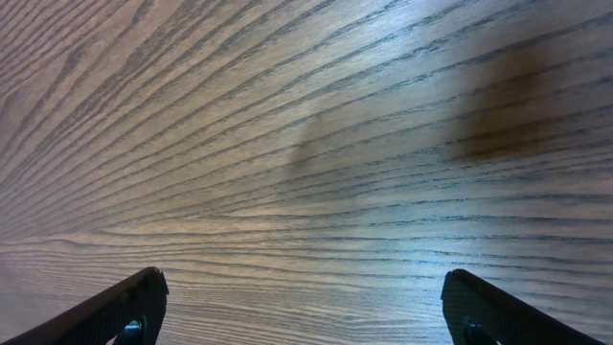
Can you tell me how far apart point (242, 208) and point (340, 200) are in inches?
2.37

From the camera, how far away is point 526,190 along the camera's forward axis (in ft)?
0.38

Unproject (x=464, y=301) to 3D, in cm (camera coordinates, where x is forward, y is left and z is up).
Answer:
(8.3, -4.3, -3.5)

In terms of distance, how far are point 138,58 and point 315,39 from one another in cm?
10.4

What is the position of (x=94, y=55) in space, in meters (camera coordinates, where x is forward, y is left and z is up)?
(0.182, 0.124, 0.069)

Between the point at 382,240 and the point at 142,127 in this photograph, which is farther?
the point at 142,127

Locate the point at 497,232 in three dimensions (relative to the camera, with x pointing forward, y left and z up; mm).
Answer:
(125, -79, -25)

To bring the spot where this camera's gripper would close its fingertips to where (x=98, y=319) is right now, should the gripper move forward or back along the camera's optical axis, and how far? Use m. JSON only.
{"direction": "back", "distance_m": 0.029}

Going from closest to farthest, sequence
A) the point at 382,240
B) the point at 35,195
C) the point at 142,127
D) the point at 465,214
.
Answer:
the point at 465,214
the point at 382,240
the point at 142,127
the point at 35,195

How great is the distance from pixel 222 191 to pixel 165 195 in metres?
0.05

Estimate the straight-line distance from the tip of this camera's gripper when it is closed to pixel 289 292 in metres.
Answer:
0.10

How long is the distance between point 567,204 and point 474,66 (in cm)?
6.1

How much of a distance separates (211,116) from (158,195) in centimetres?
7.9

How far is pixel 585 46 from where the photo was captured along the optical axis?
0.09m

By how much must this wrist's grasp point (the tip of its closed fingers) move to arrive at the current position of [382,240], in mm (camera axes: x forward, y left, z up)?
(54, -38, 2)

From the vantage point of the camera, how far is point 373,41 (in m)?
0.12

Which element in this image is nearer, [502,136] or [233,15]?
[502,136]

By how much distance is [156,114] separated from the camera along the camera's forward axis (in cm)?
17.8

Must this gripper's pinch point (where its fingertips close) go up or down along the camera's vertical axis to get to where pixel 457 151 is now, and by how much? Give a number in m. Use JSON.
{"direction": "up", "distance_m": 0.042}

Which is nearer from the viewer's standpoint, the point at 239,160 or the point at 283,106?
the point at 283,106

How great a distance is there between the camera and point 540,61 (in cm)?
10.0

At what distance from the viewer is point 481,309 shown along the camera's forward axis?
0.07 m

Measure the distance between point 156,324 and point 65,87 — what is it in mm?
190

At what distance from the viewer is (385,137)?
0.426ft

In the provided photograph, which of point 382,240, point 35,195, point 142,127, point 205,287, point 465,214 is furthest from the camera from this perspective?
point 35,195

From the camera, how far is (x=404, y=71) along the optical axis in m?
0.12

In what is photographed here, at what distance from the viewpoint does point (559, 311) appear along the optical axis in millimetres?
127
